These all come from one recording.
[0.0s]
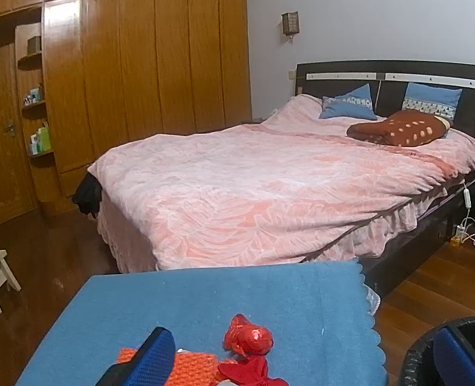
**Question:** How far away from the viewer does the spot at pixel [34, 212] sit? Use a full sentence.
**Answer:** The photo places the spot at pixel [34, 212] at a depth of 3.02 metres.

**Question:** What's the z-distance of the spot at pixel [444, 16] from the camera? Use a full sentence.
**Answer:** The scene depth at the spot at pixel [444, 16] is 1.68 metres.

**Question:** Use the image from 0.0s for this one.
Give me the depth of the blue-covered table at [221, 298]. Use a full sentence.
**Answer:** The blue-covered table at [221, 298] has a depth from the camera of 0.55 metres.

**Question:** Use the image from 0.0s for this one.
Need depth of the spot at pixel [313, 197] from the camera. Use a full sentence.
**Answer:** The photo places the spot at pixel [313, 197] at a depth of 0.95 metres.

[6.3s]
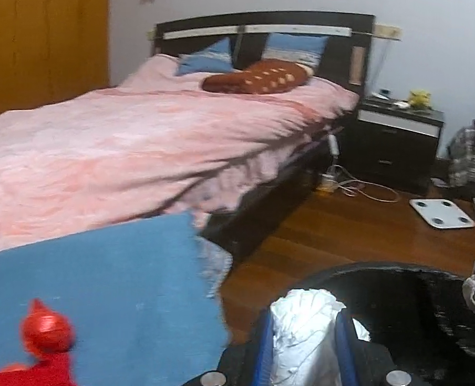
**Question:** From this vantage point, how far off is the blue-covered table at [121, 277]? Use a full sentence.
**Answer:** From the viewpoint of this photo, the blue-covered table at [121, 277] is 0.38 metres away.

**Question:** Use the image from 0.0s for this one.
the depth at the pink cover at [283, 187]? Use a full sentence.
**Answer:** Measured from the camera, the pink cover at [283, 187] is 1.00 metres away.

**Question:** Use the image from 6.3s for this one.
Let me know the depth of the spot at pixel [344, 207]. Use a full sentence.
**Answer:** The spot at pixel [344, 207] appears at a camera distance of 1.53 metres.

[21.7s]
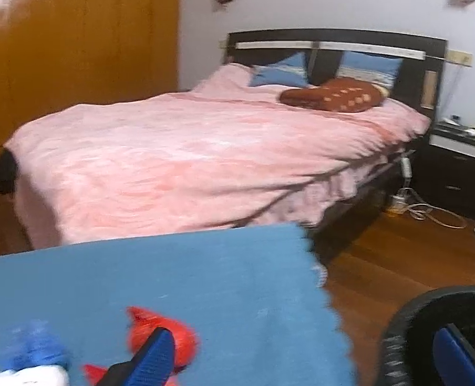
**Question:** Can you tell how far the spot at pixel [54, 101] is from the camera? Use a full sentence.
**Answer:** Relative to the camera, the spot at pixel [54, 101] sits at a depth of 2.59 metres.

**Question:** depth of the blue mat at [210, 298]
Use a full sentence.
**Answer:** As far as I can tell, the blue mat at [210, 298] is 0.37 metres from the camera.

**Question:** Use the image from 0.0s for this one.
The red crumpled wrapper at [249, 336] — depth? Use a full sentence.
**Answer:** The depth of the red crumpled wrapper at [249, 336] is 0.39 metres.

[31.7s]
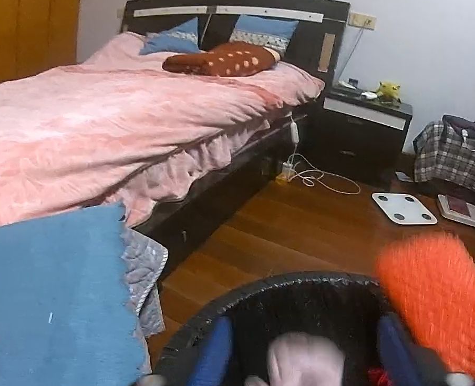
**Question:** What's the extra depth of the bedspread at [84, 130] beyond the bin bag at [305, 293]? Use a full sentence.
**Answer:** In this image, the bedspread at [84, 130] is behind the bin bag at [305, 293] by roughly 0.40 metres.

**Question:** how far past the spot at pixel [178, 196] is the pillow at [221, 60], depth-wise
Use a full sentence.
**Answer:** Subtracting the depth of the spot at pixel [178, 196] from that of the pillow at [221, 60] gives 0.54 metres.

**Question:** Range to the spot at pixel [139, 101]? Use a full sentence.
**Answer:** In this image, the depth of the spot at pixel [139, 101] is roughly 0.92 metres.

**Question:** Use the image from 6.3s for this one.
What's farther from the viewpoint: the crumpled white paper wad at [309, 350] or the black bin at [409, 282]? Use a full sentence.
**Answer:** Ranking the crumpled white paper wad at [309, 350] and the black bin at [409, 282] by depth, the farther comes out as the black bin.

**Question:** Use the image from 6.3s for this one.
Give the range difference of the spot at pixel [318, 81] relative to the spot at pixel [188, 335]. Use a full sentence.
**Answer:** The distance from the camera to the spot at pixel [318, 81] minus the distance to the spot at pixel [188, 335] comes out to 1.58 metres.

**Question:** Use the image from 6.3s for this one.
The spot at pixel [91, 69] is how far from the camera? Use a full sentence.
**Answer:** Along the camera's viewing axis, the spot at pixel [91, 69] is 3.09 metres out.

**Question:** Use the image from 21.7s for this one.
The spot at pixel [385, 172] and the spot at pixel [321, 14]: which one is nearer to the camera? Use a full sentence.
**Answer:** Comparing the spot at pixel [385, 172] and the spot at pixel [321, 14], the smaller distance from the camera belongs to the spot at pixel [385, 172].

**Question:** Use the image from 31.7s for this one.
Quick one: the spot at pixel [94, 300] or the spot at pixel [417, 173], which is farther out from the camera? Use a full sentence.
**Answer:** Between the spot at pixel [417, 173] and the spot at pixel [94, 300], the greater distance from the camera belongs to the spot at pixel [417, 173].

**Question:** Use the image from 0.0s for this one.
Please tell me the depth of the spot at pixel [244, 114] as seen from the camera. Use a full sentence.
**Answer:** The camera is separated from the spot at pixel [244, 114] by 3.79 metres.

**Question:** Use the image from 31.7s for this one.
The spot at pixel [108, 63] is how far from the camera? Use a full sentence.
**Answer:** Relative to the camera, the spot at pixel [108, 63] sits at a depth of 1.98 metres.

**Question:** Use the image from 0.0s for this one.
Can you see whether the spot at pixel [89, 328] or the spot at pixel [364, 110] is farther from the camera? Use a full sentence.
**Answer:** Of the spot at pixel [89, 328] and the spot at pixel [364, 110], the more distant from the viewpoint is the spot at pixel [364, 110].

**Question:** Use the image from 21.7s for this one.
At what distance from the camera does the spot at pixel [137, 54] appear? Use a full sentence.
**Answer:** The estimated depth of the spot at pixel [137, 54] from the camera is 3.09 metres.

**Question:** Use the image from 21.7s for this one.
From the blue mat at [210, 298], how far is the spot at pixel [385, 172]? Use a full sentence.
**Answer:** The direct distance between the blue mat at [210, 298] and the spot at pixel [385, 172] works out to 1.27 metres.

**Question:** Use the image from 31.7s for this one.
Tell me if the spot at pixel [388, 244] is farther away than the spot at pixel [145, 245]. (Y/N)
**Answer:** Y.

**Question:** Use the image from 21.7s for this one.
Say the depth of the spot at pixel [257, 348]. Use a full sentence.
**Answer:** The estimated depth of the spot at pixel [257, 348] from the camera is 0.30 metres.

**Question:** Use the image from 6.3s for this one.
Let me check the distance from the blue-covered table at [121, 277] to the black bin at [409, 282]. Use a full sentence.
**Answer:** The 3D distance between the blue-covered table at [121, 277] and the black bin at [409, 282] comes to 0.36 metres.

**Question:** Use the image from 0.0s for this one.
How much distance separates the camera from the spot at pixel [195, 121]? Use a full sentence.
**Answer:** The scene depth at the spot at pixel [195, 121] is 3.47 metres.

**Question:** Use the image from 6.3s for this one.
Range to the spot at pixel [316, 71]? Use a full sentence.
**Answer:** The z-distance from the camera to the spot at pixel [316, 71] is 1.87 metres.

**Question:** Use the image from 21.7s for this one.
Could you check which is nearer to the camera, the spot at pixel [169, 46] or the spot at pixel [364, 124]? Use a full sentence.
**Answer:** Of the spot at pixel [169, 46] and the spot at pixel [364, 124], the camera is closer to the spot at pixel [364, 124].

